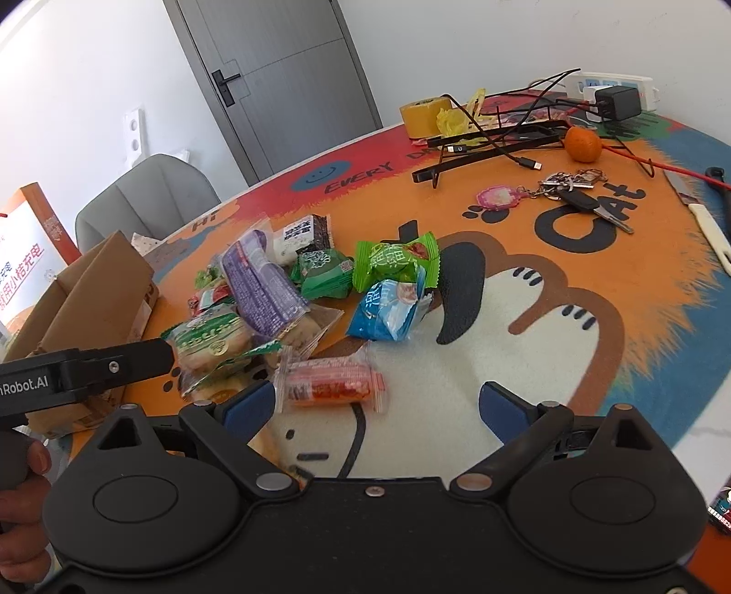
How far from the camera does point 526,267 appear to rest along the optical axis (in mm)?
211

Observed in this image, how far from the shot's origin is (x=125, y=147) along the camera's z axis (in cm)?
138.0

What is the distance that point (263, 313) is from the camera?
211 mm

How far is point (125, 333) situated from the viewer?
0.872 feet

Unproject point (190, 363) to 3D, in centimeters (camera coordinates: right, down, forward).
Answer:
(-10.5, 3.5, 17.2)

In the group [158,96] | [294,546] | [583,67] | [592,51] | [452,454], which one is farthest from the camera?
[158,96]

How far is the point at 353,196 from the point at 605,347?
30.4 centimetres

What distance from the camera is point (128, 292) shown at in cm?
29.1

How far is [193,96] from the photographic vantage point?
1415mm

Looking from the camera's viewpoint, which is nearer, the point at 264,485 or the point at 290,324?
the point at 264,485

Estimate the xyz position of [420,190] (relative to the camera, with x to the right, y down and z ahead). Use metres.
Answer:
(0.046, -0.114, 0.336)

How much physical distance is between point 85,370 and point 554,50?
869 mm

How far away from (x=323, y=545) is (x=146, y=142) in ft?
6.91

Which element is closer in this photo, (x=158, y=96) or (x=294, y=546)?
(x=294, y=546)

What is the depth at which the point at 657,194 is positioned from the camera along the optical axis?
21.9cm

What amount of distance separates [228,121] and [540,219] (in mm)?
1880

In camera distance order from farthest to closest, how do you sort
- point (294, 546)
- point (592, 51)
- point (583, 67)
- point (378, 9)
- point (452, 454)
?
point (378, 9)
point (583, 67)
point (592, 51)
point (452, 454)
point (294, 546)

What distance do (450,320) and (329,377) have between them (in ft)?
0.26

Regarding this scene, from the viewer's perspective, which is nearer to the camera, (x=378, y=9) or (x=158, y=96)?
(x=378, y=9)

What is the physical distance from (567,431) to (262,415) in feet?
0.33

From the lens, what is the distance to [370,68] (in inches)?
60.01

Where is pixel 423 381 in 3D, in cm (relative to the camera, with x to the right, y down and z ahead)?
(2.5, 4.2, 17.5)

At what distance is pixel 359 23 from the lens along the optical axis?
1300mm
